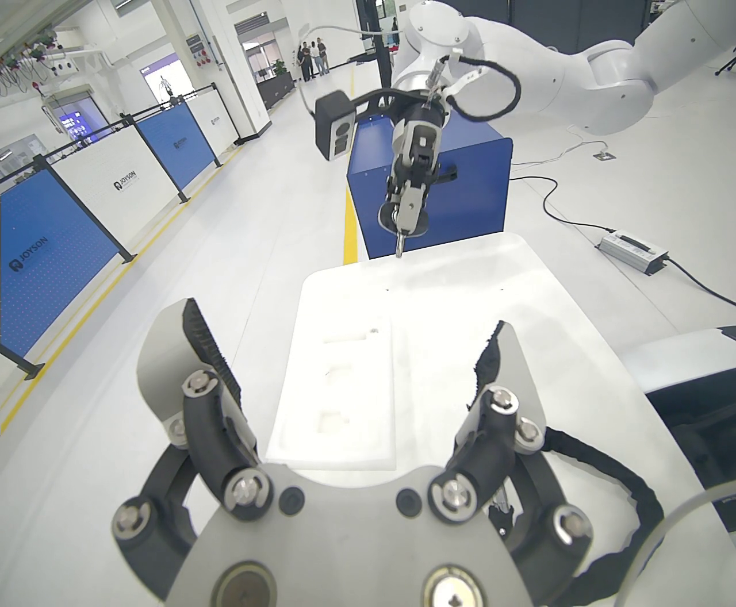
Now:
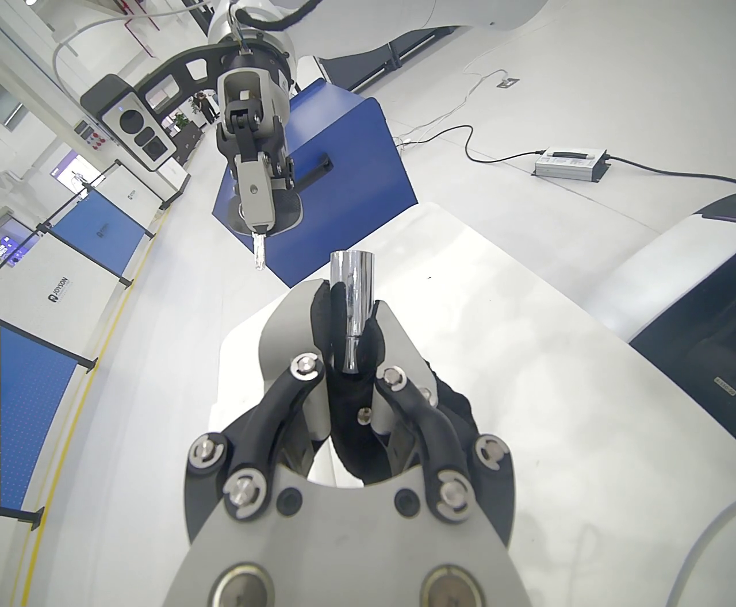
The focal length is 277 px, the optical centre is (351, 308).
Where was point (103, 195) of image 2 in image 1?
[191, 111]
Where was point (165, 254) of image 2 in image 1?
[227, 187]
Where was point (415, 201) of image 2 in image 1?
[501, 229]
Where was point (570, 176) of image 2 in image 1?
[628, 261]
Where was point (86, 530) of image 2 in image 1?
[83, 396]
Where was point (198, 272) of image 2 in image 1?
[256, 215]
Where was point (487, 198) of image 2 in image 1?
[547, 251]
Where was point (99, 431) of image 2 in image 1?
[122, 318]
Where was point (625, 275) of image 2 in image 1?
[644, 352]
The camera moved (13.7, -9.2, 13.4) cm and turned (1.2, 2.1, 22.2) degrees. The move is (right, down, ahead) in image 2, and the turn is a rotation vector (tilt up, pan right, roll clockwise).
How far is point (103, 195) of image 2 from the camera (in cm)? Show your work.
Same point in image 1: (191, 111)
Lens distortion: too large to triangulate
Depth ≈ 413.8 cm
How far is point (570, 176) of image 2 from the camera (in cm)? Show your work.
Same point in image 1: (628, 261)
Lens distortion: too large to triangulate
Depth ≈ 119.4 cm
